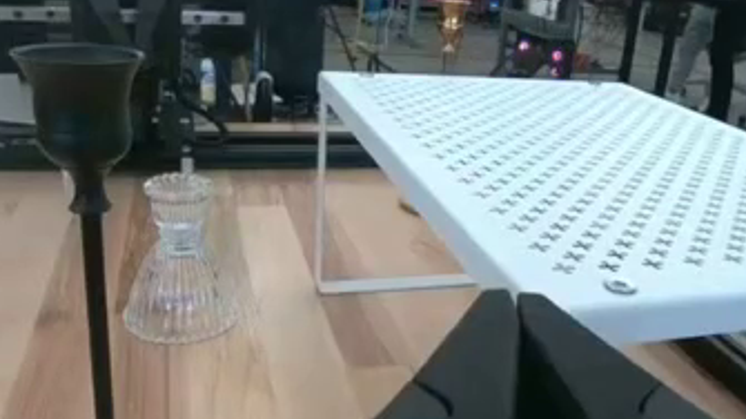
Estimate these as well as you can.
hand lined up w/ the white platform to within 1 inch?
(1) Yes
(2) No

2

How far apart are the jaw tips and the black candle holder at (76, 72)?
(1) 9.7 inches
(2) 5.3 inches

2

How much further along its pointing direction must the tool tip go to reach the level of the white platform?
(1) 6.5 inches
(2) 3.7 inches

1

